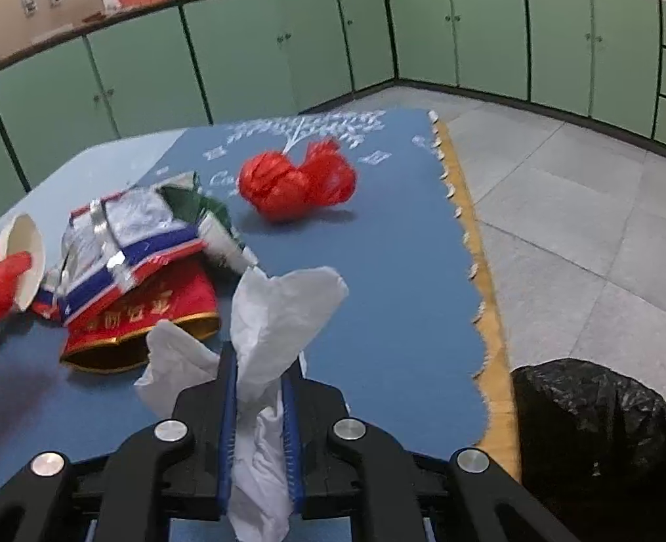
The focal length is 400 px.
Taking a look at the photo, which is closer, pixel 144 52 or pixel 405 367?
pixel 405 367

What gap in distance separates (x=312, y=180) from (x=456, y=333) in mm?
155

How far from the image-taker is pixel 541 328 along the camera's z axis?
84.1 centimetres

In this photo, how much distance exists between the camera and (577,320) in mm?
838

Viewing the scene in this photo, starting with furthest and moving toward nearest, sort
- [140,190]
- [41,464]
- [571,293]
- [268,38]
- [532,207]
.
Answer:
1. [268,38]
2. [532,207]
3. [571,293]
4. [140,190]
5. [41,464]

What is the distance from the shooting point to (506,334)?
84.6 centimetres

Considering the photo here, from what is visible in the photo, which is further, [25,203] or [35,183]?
[35,183]

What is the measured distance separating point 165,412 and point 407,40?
8.678 feet

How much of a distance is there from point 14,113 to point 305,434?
1671 mm

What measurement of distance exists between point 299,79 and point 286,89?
10.3 centimetres

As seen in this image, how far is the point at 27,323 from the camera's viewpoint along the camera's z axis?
0.236 m

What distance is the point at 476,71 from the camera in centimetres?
203.5

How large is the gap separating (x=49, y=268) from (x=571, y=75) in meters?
2.225

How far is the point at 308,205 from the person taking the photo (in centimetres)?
30.0

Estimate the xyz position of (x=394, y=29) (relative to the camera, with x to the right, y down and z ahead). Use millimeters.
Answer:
(462, -1524, 2252)

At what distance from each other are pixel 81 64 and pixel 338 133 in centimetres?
138.4

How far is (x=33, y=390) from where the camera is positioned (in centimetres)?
18.8

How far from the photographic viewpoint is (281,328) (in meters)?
0.116

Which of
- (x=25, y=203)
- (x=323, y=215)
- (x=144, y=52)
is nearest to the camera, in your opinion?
(x=323, y=215)

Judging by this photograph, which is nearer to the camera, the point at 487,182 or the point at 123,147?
the point at 123,147

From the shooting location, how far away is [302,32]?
1833 millimetres

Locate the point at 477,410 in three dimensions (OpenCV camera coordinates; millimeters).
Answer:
(70, 65, 174)

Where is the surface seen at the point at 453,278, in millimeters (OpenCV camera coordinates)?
(75, 5, 242)
